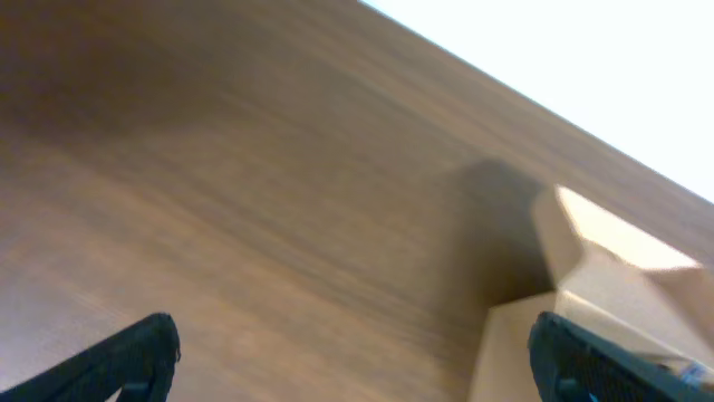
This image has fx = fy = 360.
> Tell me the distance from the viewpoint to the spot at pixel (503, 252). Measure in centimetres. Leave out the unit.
42.9
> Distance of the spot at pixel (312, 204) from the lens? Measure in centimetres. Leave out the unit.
39.3
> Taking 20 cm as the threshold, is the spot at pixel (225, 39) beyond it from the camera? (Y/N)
Y
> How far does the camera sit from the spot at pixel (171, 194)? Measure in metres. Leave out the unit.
0.359
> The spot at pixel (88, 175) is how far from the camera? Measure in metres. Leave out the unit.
0.346
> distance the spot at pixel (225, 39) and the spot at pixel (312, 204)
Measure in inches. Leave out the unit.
9.8
